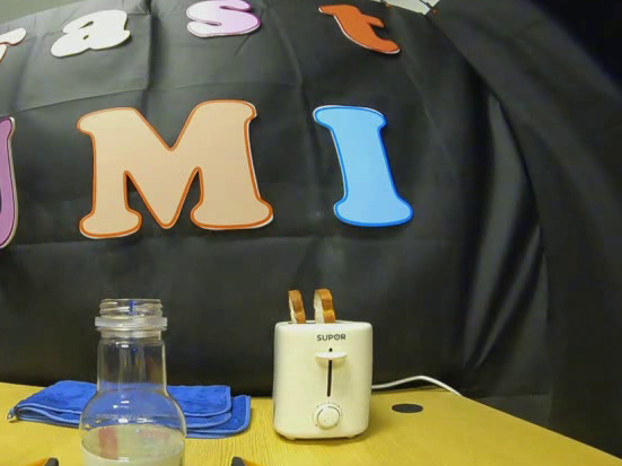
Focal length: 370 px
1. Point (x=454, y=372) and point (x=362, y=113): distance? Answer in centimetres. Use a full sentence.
The actual distance between point (x=454, y=372) and point (x=362, y=113) is close to 62.5 cm.
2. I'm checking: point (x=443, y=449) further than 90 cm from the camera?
no
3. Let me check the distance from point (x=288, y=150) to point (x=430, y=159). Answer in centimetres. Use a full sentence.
The segment joining point (x=288, y=150) and point (x=430, y=159) has a length of 32.1 cm.
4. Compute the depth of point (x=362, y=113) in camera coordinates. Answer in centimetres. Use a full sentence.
Relative to the camera, point (x=362, y=113) sits at a depth of 75.8 cm.
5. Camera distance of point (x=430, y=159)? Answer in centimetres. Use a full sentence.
Looking through the camera, point (x=430, y=159) is about 76.2 cm away.
